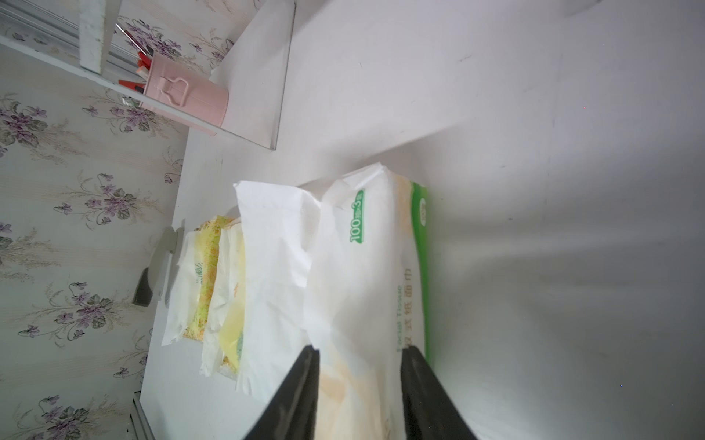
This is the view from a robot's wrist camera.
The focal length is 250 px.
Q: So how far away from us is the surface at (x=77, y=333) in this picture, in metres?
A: ~0.531 m
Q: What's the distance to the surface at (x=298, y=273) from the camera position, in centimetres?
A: ~14.8 cm
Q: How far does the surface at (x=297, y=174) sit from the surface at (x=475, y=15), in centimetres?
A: ~18.7 cm
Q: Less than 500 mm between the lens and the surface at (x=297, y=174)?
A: yep
